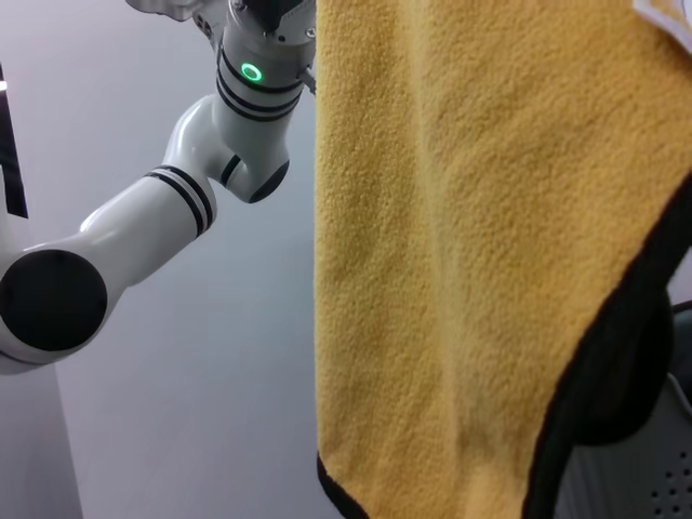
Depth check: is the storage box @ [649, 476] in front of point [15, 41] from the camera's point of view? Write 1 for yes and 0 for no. 1
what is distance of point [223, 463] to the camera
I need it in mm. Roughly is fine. I'd say 692 mm.
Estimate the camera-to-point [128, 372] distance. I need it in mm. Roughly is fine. 705 mm, roughly.
